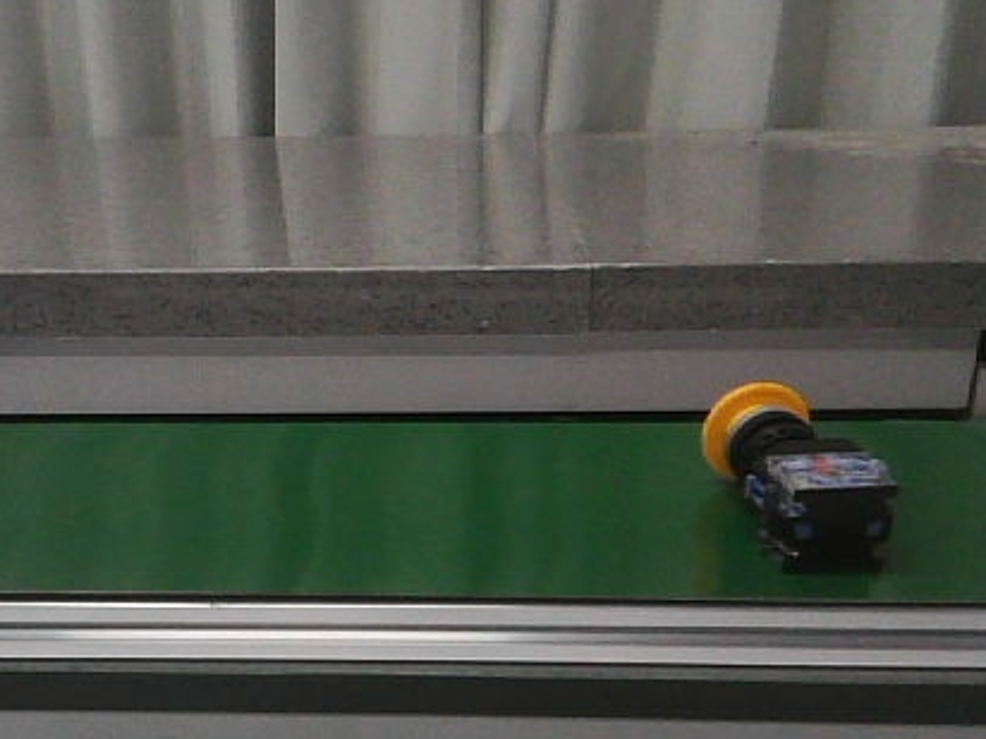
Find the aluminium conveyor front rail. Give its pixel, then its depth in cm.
(25, 634), 36.9 cm
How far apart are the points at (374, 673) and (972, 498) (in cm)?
22.0
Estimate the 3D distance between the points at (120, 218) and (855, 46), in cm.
79.7
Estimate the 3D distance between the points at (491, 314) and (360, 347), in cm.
8.2
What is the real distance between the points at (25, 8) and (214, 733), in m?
1.115
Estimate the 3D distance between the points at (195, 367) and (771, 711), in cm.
40.6
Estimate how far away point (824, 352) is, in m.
0.672
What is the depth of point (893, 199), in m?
1.237
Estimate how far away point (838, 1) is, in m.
1.230
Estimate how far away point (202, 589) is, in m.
0.363
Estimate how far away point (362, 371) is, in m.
0.691
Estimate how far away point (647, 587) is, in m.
0.354
